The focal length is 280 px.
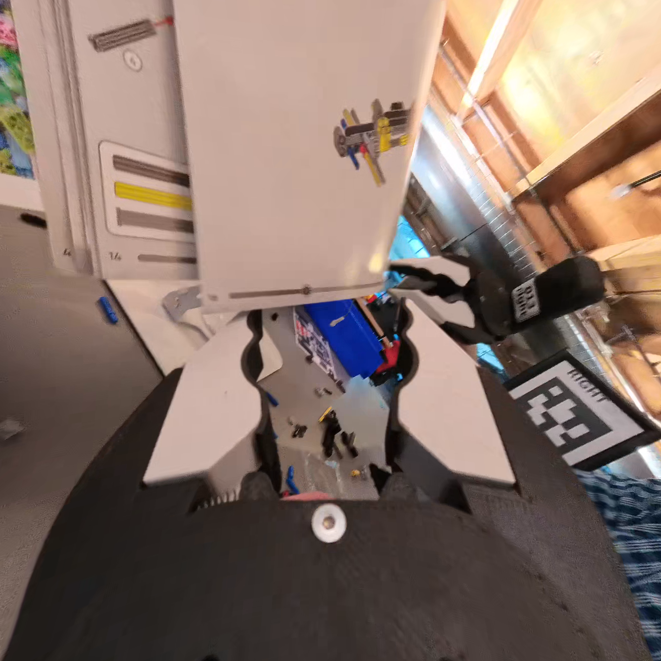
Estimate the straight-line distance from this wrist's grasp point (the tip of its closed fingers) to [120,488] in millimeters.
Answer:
114

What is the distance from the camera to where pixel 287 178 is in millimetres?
104

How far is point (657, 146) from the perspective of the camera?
2.336 m

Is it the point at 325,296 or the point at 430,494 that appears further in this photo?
the point at 325,296

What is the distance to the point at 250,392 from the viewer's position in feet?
0.264

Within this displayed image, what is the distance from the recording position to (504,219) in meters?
3.585

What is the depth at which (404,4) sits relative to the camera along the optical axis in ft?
0.331

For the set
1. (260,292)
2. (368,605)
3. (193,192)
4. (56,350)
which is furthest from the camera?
(56,350)

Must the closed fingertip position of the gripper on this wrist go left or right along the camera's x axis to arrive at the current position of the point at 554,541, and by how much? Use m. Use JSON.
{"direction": "right", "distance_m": 0.040}

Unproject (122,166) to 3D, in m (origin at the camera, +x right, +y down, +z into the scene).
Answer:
(-0.058, -0.046, 0.077)

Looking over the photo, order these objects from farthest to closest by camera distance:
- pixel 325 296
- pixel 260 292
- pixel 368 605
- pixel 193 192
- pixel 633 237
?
1. pixel 633 237
2. pixel 325 296
3. pixel 260 292
4. pixel 193 192
5. pixel 368 605

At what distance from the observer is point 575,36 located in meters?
2.388

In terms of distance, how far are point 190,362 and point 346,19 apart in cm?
12.8

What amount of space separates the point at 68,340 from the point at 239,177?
184 millimetres

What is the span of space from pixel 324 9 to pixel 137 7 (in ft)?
0.186

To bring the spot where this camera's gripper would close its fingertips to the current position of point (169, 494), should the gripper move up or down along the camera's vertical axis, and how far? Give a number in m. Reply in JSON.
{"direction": "down", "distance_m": 0.049}

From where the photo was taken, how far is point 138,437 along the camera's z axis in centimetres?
6.8

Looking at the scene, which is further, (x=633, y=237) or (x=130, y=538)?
(x=633, y=237)

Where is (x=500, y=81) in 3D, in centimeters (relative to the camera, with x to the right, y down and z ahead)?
(203.5, -297.3, 331.5)

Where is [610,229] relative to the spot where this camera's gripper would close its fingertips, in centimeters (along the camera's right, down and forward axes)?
(320.6, -114.0, 301.9)

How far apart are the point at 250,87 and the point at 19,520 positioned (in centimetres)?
20.2

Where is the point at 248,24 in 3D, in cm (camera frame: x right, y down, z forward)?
(-2.4, -8.9, 8.1)

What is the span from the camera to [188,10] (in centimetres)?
7.3

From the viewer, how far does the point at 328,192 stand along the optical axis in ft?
0.386

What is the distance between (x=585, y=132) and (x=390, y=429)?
359.9 cm

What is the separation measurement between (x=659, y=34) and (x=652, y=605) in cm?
350.3
